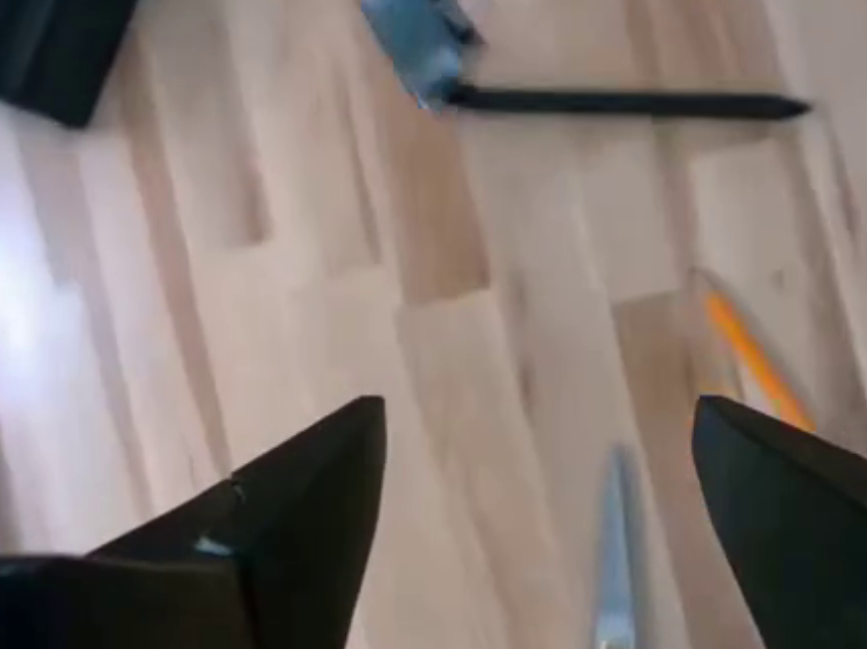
[request] Identify whether the orange pencil at pixel column 724, row 319 is left or right of the gripper in the image.
[reply] right
[request] How far to go forward till I'm level with the orange pencil at pixel column 724, row 319?
[reply] 5.7 inches
